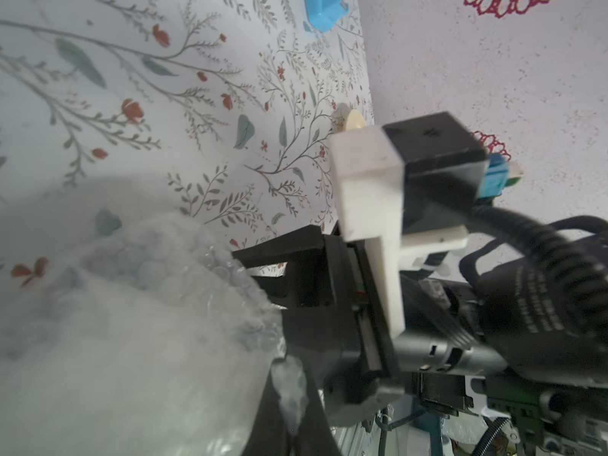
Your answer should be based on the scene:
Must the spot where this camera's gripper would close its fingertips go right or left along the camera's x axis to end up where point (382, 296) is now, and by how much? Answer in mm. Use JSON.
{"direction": "right", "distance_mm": 39}

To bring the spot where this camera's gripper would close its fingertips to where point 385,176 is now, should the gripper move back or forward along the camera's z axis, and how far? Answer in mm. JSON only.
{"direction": "back", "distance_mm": 20}

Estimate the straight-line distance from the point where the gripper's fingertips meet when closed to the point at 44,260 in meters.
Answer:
0.11

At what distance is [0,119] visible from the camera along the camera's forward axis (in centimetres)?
9.5

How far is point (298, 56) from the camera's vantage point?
0.27 metres

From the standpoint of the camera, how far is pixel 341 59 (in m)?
0.37

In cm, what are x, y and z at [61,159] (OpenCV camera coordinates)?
(-10.7, -2.8, 10.9)

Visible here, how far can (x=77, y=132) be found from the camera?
0.11 metres

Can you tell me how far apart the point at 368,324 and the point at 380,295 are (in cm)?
1.5

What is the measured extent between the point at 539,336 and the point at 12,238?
227 millimetres

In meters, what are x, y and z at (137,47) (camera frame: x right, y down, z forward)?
(-0.091, -0.093, 0.137)

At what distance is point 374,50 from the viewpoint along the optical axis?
0.58 meters

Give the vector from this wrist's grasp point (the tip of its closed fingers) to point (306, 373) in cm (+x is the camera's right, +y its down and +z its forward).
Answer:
(0.3, -0.5, -1.3)

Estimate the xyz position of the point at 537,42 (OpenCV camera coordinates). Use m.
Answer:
(0.415, -0.309, 0.457)

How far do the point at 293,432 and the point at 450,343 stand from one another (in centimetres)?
10.8

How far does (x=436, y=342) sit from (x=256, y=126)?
19.1 cm

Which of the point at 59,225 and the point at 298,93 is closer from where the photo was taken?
the point at 59,225

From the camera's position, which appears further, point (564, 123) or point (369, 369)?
point (564, 123)

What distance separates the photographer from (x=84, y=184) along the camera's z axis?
0.379ft

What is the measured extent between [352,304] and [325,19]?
12.92 inches

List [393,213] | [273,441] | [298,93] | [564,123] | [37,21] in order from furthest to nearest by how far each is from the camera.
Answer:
[564,123]
[298,93]
[37,21]
[393,213]
[273,441]

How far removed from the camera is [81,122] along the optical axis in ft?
0.38

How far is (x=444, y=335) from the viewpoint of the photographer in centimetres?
13.5

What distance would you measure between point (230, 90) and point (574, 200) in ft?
2.19

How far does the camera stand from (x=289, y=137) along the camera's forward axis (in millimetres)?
252

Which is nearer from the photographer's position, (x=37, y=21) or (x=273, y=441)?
(x=273, y=441)

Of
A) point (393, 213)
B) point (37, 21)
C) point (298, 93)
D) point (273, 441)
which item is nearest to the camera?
point (273, 441)
